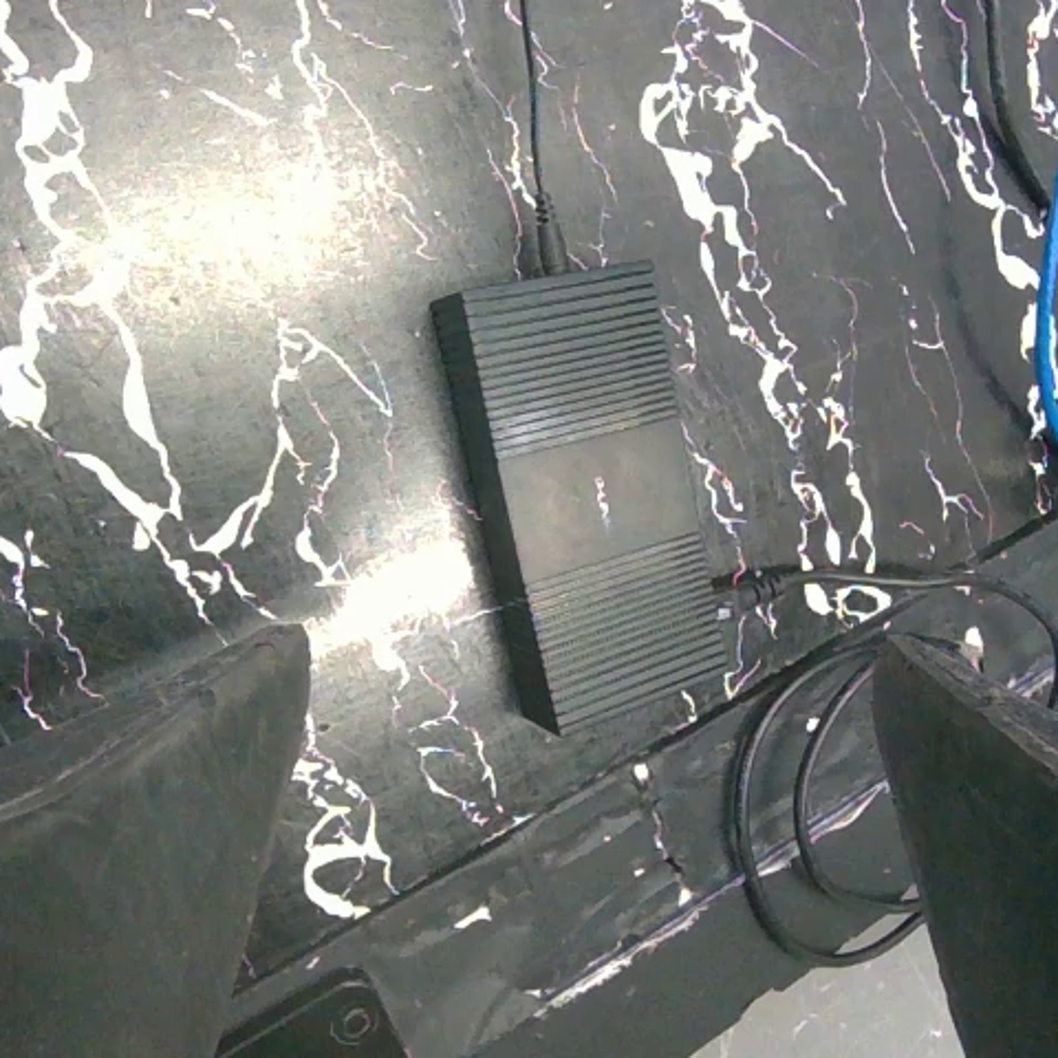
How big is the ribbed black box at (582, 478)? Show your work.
True size: about 13.9 cm
Opposite edges: (542, 279), (631, 713)
Apparent size = sqrt((631 - 542)^2 + (713 - 279)^2) = 443 px
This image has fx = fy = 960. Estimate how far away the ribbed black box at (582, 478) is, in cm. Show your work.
Depth = focal length * true size / apparent size = 960 * 13.9 / 443 = 30.1 cm
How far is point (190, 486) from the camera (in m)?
0.270
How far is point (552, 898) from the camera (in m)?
0.335
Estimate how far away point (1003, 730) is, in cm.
10.2
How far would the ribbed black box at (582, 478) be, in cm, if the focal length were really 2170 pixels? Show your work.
Depth = focal length * true size / apparent size = 2170 * 13.9 / 443 = 68.1 cm
